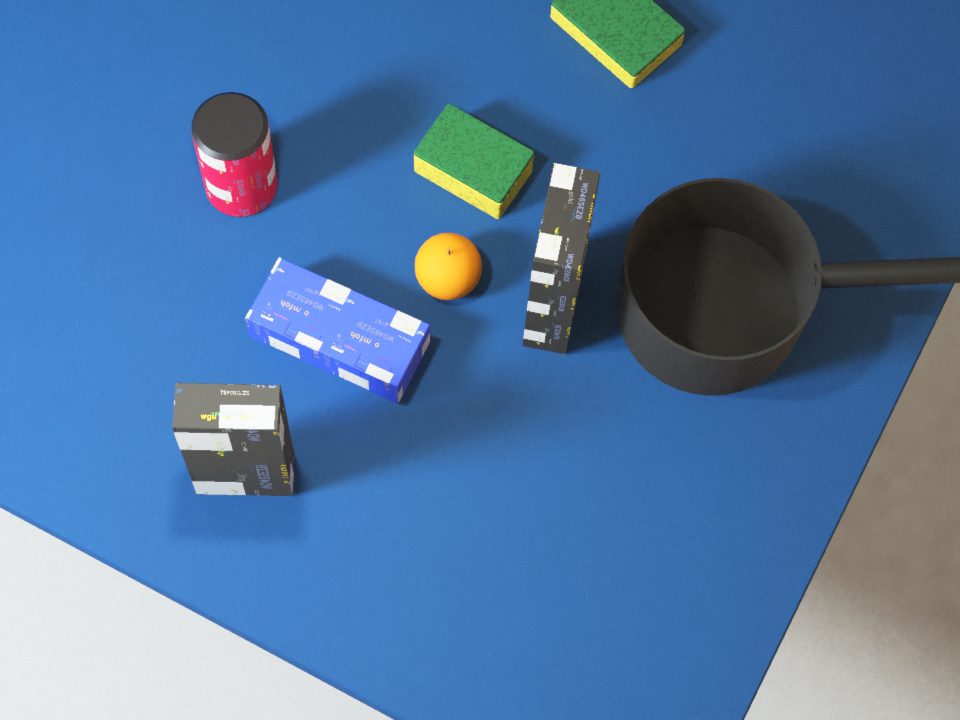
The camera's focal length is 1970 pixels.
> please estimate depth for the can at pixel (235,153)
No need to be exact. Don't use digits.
one hundred sixty-eight centimetres
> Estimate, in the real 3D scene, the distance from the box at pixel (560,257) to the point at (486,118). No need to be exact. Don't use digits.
thirty centimetres
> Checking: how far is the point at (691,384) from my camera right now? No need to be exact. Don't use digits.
one hundred seventy-three centimetres
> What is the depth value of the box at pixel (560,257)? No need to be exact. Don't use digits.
one hundred fifty-eight centimetres
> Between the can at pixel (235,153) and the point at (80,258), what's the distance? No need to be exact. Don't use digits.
twenty centimetres
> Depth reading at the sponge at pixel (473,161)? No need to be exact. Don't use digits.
one hundred seventy-eight centimetres
